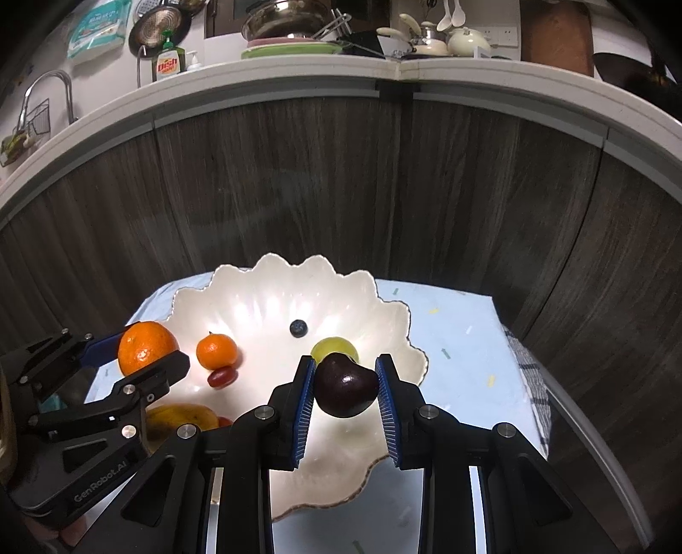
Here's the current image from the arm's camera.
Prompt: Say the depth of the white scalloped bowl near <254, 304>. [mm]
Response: 315 millimeters

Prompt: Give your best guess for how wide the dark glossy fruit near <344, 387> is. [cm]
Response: 2.7 centimeters

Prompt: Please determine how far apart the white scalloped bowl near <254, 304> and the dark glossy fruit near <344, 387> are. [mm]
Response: 244 millimeters

